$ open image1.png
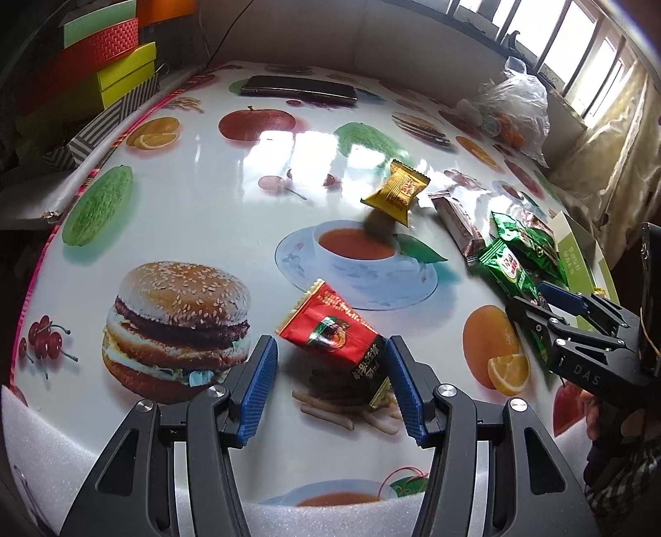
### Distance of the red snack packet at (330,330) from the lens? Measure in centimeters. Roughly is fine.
12

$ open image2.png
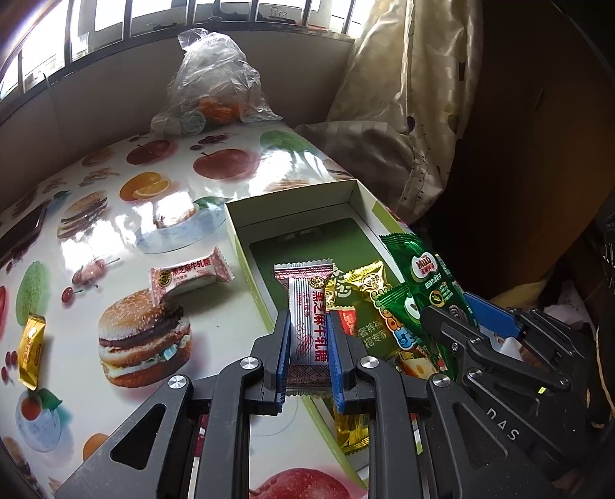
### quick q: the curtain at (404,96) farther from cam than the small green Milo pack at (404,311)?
Yes.

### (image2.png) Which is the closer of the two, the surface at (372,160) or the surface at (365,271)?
surface at (365,271)

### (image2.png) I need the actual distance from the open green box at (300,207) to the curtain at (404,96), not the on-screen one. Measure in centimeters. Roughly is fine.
44

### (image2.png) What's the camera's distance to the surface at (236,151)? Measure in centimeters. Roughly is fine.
32

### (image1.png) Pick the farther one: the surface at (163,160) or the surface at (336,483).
surface at (163,160)

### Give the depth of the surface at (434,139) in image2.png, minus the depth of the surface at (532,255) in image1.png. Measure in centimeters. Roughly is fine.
26

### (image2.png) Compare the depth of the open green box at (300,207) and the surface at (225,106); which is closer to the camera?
open green box at (300,207)

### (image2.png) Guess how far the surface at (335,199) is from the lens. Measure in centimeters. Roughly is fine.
26

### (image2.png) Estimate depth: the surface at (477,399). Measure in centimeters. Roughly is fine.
6

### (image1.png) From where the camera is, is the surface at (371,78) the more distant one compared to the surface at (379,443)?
Yes.

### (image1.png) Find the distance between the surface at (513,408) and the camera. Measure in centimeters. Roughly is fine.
6

